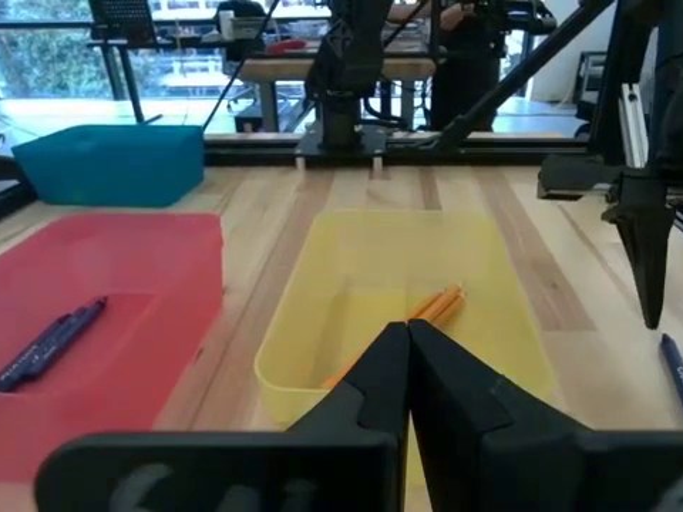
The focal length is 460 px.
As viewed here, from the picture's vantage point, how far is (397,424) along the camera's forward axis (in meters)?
0.06

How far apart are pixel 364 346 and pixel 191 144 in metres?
0.40

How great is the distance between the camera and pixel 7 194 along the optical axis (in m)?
0.55

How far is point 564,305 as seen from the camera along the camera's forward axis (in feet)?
1.13

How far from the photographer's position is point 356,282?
1.222ft

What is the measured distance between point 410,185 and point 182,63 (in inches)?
159.02

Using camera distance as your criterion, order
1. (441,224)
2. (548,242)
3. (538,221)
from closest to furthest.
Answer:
(441,224) < (548,242) < (538,221)

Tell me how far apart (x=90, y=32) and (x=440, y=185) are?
13.334 feet

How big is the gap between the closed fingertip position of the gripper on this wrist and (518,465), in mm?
62

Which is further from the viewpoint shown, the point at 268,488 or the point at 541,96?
the point at 541,96

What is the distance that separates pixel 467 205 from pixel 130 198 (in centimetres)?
39.6

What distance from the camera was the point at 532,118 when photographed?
323.4 cm

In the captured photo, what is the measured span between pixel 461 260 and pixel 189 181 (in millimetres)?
382

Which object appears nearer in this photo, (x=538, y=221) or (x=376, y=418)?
(x=376, y=418)

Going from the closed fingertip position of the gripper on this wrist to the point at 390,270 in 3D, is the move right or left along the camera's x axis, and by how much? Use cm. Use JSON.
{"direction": "right", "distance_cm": 2.5}

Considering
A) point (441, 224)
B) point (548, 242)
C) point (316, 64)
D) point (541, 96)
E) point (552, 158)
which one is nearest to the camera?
point (552, 158)

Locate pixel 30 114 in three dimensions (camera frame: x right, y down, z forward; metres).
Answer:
(-2.658, -1.212, 4.043)

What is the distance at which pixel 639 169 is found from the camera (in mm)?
261

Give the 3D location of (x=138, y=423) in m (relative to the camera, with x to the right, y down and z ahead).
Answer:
(-0.107, 0.088, 0.246)

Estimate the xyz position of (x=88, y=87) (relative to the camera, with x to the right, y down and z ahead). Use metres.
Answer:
(-2.208, -1.477, 4.121)

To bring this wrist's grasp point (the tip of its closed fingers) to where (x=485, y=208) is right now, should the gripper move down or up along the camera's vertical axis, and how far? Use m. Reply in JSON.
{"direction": "up", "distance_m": 0.074}

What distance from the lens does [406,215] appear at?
35.1cm

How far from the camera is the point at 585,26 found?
1.796 feet

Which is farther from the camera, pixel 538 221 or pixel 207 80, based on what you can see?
pixel 207 80

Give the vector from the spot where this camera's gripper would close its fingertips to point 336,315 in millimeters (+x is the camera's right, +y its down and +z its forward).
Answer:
(-18, 24, 235)

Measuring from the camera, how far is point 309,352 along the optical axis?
0.967ft

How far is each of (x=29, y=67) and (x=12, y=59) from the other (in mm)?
137
